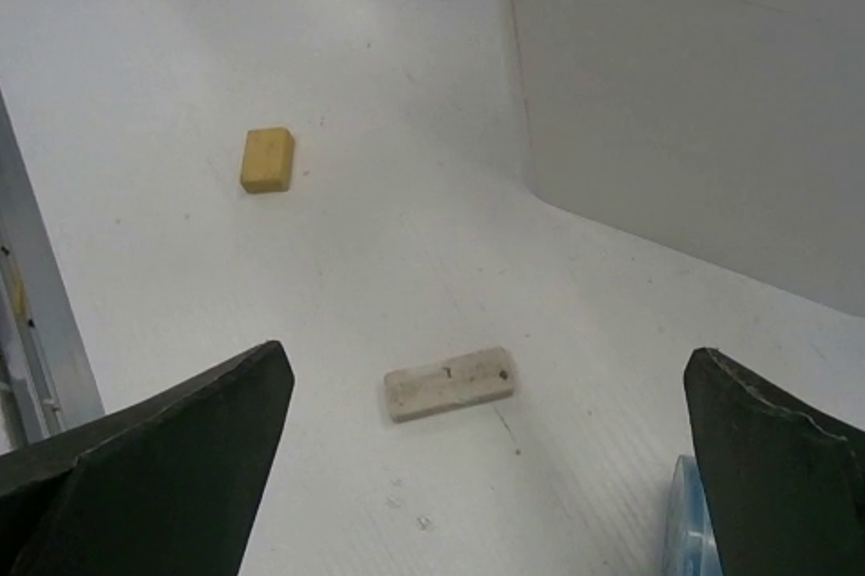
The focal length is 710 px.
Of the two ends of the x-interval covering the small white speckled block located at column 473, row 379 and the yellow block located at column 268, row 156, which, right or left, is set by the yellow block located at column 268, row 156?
left

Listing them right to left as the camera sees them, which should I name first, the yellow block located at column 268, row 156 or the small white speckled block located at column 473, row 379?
the small white speckled block

